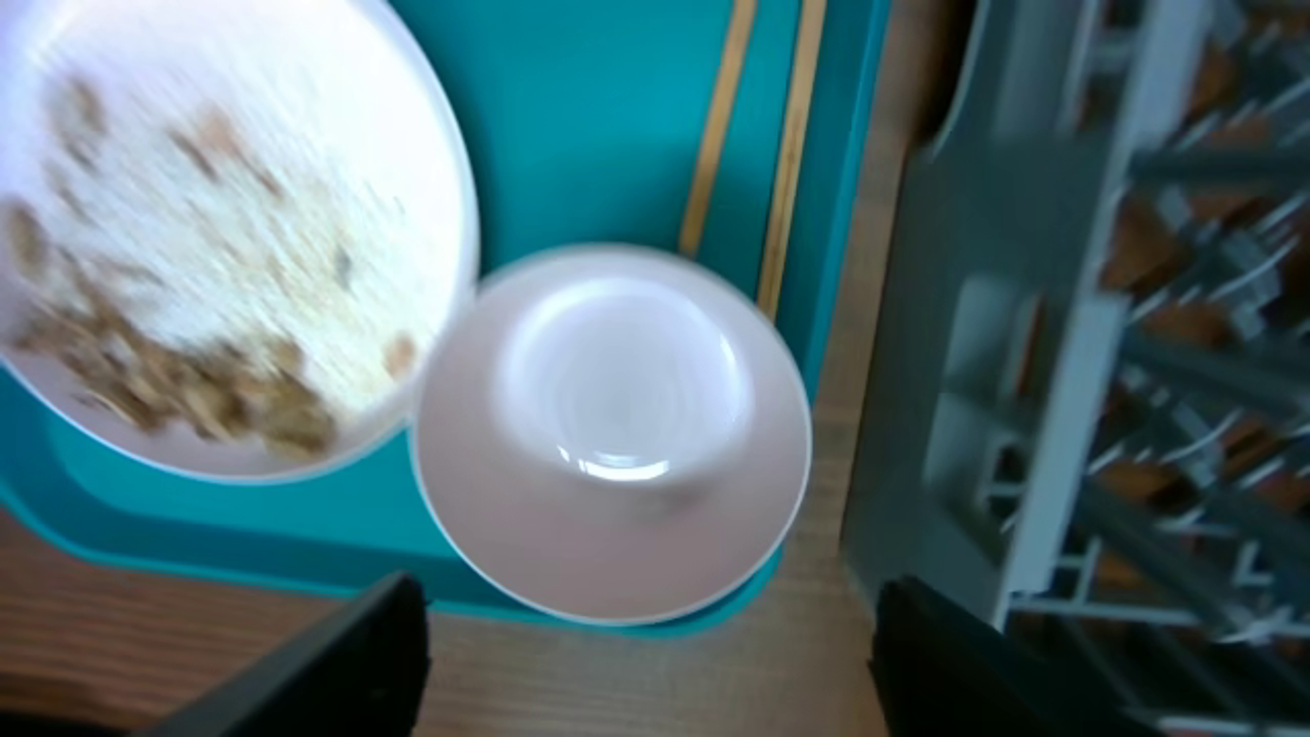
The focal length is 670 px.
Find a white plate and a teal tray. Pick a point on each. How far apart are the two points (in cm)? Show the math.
White plate: pixel (610, 432), depth ≈ 24.0 cm
Teal tray: pixel (576, 74), depth ≈ 21.5 cm
Difference in the image plane ≈ 11.9 cm
Depth difference = 24.0 - 21.5 = 2.5 cm
Straight-line distance = √(difference in the image plane² + depth difference²) = √(11.9² + 2.5²) = 12.2 cm
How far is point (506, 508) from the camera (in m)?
0.224
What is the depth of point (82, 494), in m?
0.264
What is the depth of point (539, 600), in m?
0.208
